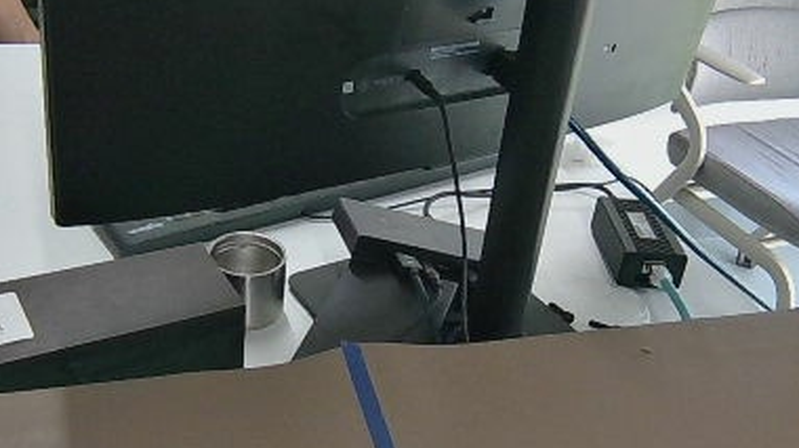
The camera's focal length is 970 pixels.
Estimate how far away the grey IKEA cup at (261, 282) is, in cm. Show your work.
Actual size ≈ 7.1 cm
Edge pixels: (236, 231), (278, 316)
Size in pixels = √((278 − 236)² + (316 − 231)²) = 95 px
Distance from the camera = focal length × actual size / size in pixels = 970 × 7.1 / 95 = 72.5 cm
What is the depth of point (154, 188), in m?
0.566
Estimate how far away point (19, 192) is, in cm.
82.3
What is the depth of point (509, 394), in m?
0.531
